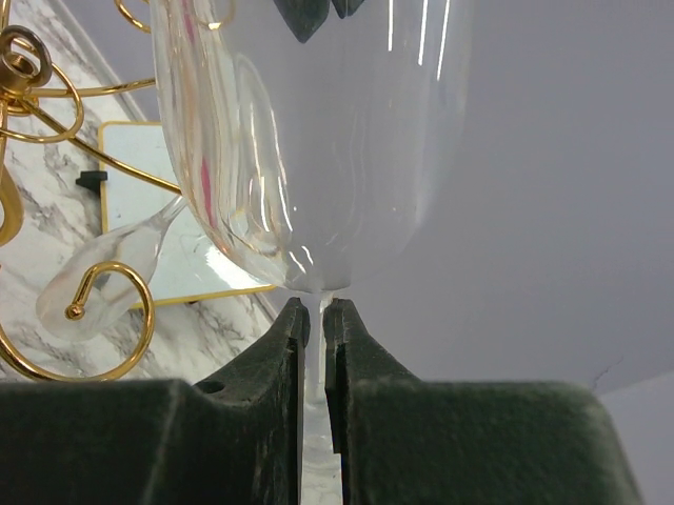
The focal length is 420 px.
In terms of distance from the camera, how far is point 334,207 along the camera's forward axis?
124mm

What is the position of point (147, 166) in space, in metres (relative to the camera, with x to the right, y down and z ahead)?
(-0.270, -0.124, 0.583)

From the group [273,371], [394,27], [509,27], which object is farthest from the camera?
[509,27]

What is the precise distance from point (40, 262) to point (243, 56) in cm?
47.5

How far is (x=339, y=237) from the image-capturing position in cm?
12.7

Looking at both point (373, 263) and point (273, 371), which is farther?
point (373, 263)

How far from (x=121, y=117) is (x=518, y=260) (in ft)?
2.178

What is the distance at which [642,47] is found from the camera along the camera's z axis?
1.554 ft

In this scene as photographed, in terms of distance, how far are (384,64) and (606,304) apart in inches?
23.37

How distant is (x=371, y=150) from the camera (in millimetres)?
120

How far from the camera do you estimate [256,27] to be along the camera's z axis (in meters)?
0.104

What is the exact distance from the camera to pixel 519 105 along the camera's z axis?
1.750 ft

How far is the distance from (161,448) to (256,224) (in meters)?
0.097

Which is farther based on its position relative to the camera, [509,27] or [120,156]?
[120,156]

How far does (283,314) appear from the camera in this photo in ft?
0.402

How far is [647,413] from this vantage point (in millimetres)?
524

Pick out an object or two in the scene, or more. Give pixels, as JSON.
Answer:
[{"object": "wine glass", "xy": [317, 138]}]

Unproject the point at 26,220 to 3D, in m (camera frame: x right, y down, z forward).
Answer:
(-0.359, -0.039, 0.472)
